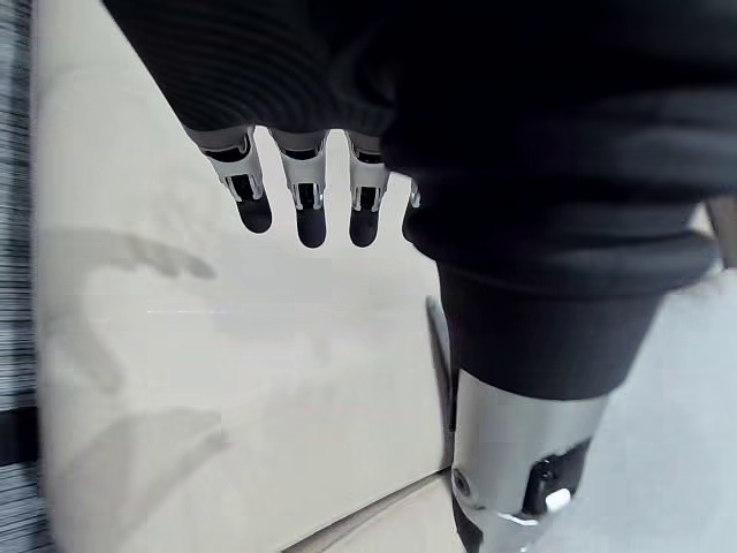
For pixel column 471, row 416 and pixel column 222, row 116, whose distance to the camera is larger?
Pixel column 222, row 116
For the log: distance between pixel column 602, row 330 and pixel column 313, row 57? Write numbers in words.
Three inches
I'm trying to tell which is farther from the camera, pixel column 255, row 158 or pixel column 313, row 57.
Pixel column 255, row 158
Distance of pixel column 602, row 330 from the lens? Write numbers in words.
Two inches
